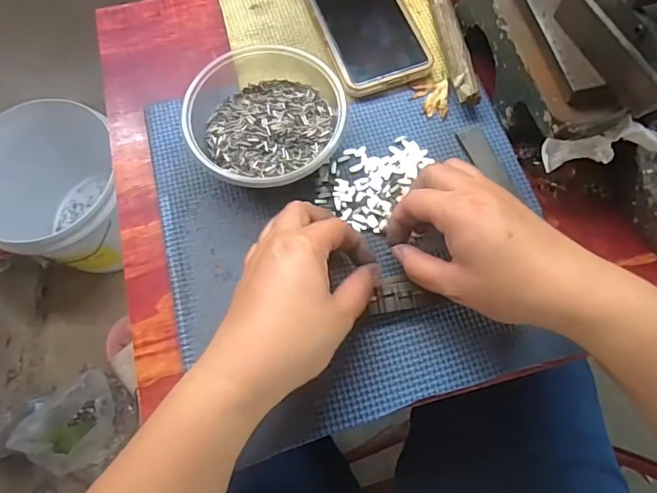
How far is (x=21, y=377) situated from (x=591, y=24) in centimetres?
110.4

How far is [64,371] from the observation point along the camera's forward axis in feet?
3.300

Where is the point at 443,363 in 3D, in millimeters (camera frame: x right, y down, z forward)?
(78, 78, 332)

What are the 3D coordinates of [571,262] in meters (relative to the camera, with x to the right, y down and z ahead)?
(0.130, 0.008, 0.256)

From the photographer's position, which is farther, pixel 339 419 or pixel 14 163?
pixel 14 163

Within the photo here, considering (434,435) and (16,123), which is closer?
(434,435)

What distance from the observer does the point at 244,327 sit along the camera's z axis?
25.2 centimetres

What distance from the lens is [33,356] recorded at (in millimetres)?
1006

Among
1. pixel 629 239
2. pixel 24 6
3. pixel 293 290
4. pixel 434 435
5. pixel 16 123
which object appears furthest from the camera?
pixel 16 123

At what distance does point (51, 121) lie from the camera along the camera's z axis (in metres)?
0.998

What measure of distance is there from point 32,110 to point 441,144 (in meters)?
0.901

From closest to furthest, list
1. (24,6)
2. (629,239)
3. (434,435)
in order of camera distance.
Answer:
(629,239)
(434,435)
(24,6)

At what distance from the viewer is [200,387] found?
0.801 ft

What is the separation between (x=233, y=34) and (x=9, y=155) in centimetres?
71.9

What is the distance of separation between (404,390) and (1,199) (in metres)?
0.882

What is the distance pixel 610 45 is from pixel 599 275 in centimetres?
14.4

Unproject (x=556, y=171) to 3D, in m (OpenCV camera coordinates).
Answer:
(0.170, -0.056, 0.356)

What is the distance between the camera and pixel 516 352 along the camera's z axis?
324 millimetres

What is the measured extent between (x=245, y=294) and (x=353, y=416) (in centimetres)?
11.5

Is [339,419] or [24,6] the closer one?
[339,419]

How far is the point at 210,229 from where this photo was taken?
35.9 centimetres

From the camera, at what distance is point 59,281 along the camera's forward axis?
1039mm

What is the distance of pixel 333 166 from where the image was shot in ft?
1.218
